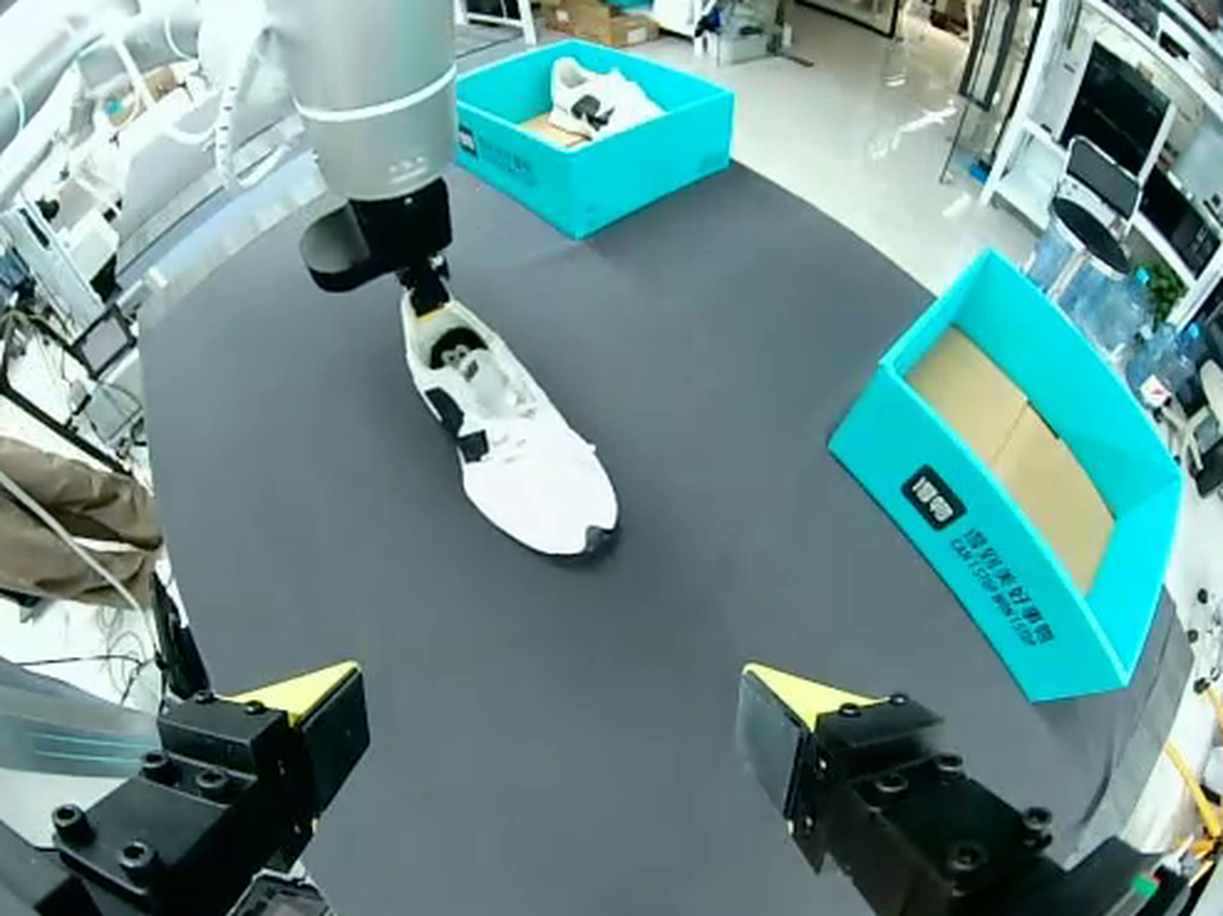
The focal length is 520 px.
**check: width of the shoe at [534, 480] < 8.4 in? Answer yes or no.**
Yes

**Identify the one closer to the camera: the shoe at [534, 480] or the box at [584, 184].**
The shoe

